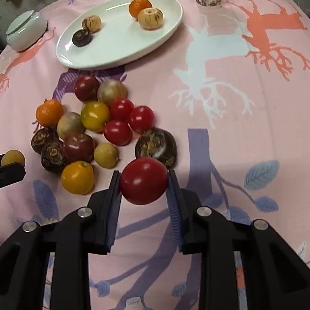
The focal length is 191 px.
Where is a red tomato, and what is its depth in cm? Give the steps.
Position in the image: (143, 180)
Endpoints: (120, 180), (167, 180)
Apparent span = 167 - 120 = 47 px
True span ~ 2.9 cm
Depth = focal length * true span / apparent span = 191 * 2.9 / 47 = 11.8 cm
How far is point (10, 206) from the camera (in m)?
0.228
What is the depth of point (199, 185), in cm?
18.9
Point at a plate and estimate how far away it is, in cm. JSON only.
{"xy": [116, 49], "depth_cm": 31.7}
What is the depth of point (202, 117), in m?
0.222
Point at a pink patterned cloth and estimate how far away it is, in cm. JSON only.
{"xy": [286, 118], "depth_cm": 18.5}
